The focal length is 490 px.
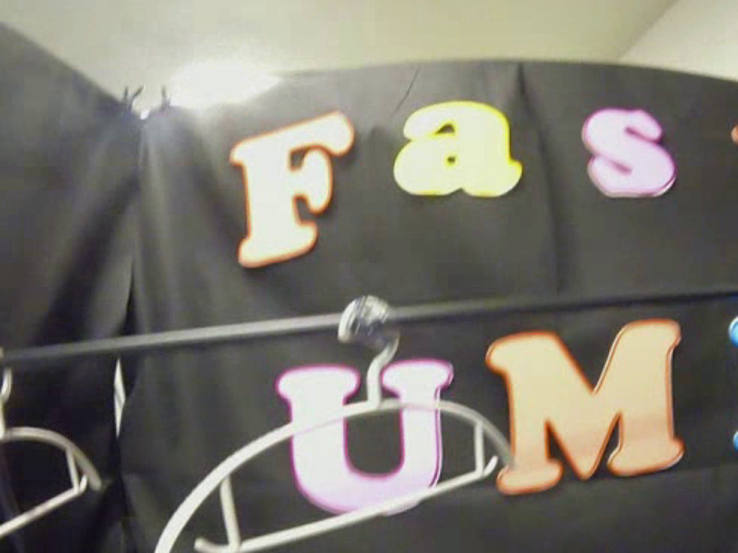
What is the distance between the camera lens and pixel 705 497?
594 mm

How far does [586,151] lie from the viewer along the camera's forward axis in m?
0.842

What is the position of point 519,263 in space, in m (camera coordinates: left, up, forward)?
(-0.250, 0.029, 0.783)

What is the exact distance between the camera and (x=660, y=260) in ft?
2.471

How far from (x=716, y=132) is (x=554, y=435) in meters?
0.839

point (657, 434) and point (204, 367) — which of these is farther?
point (204, 367)

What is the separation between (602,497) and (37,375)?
3.251 ft

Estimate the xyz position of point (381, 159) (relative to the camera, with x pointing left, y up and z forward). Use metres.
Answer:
(-0.021, 0.258, 0.909)

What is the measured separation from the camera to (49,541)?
582 millimetres

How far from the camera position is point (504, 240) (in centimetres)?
79.8

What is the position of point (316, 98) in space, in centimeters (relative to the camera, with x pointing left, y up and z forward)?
(11.9, 44.5, 99.4)

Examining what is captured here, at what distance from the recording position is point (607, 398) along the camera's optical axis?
691 millimetres

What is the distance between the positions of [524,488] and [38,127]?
1160mm

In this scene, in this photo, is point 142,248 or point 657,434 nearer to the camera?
point 657,434

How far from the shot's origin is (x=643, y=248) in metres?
0.765

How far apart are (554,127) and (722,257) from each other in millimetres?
431

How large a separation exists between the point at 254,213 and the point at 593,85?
0.778 meters

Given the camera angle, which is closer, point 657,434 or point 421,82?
point 657,434

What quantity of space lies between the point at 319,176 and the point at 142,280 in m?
0.419

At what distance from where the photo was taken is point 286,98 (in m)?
1.008

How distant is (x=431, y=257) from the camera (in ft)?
2.694
